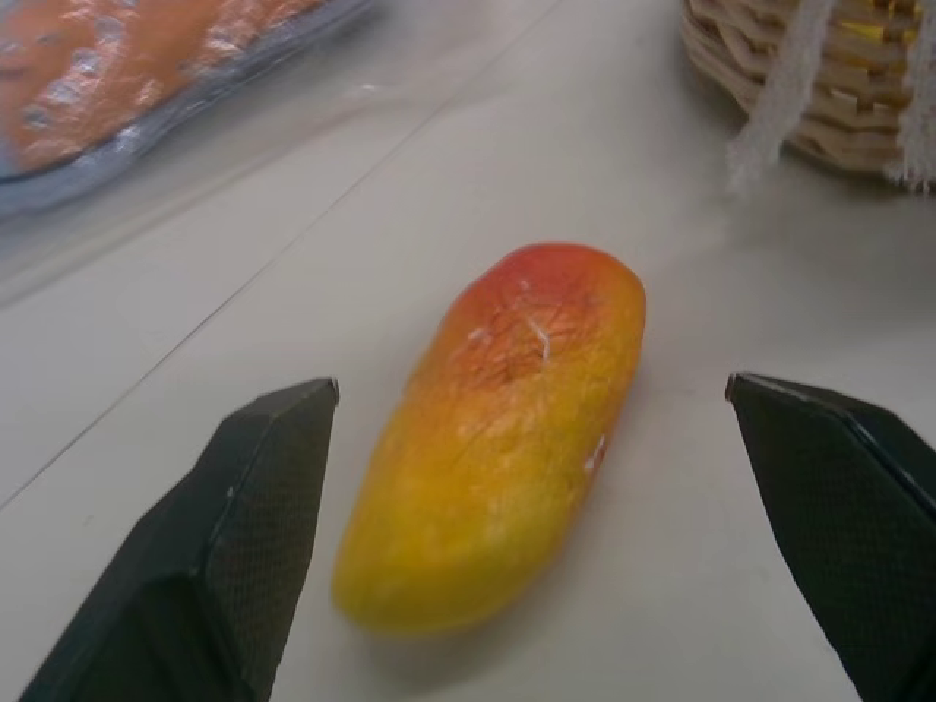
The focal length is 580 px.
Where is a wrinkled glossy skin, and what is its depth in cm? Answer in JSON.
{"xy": [492, 446], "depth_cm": 12.8}
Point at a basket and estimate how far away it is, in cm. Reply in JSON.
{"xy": [850, 123], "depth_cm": 17.9}
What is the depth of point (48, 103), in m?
0.309
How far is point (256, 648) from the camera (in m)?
0.066
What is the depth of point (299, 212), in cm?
28.9
